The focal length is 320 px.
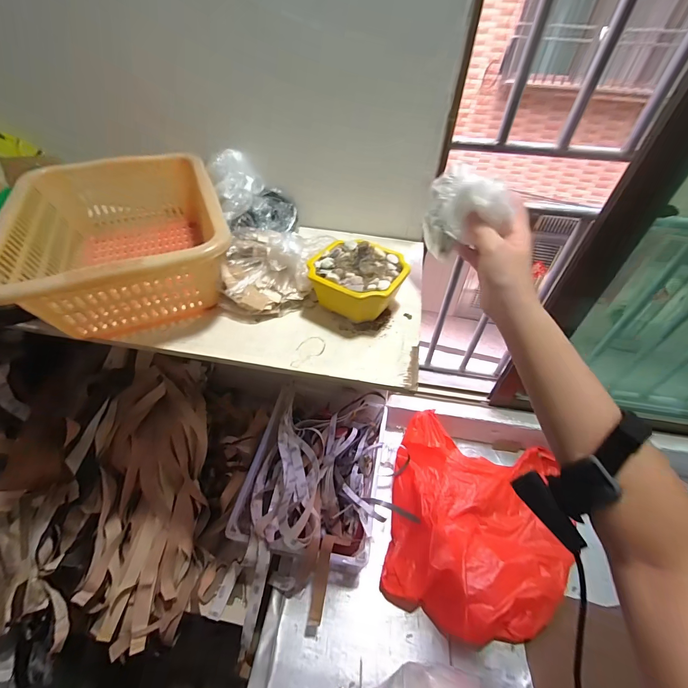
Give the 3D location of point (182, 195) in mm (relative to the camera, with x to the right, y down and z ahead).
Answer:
(-266, -244, 530)

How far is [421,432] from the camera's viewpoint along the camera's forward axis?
83.7cm

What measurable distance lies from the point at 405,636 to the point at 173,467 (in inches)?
23.09

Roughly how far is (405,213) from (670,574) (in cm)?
49.5

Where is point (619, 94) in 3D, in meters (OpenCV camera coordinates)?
(0.614, -0.558, 0.717)

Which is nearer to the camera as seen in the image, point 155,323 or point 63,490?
point 155,323

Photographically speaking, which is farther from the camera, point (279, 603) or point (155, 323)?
point (279, 603)

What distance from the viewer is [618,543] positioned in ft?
0.836

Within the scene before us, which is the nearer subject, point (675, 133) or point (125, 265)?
point (125, 265)

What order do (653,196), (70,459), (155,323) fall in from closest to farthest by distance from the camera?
(155,323) < (653,196) < (70,459)

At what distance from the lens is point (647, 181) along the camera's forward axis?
0.495 meters

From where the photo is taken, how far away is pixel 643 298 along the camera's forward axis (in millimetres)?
735

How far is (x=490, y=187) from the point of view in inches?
13.19

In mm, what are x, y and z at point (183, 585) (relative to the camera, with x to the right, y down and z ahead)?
(-334, 502, 666)

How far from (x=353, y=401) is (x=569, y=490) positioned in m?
0.596

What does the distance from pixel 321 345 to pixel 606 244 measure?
53.7 centimetres

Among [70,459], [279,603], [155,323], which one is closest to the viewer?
[155,323]

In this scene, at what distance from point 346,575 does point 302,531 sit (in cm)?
18.7

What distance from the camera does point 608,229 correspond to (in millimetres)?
544

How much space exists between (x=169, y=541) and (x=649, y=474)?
0.759m

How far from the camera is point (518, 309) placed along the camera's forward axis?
1.055 ft

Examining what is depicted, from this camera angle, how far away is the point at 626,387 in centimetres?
91.4

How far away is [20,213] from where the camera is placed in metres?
0.384
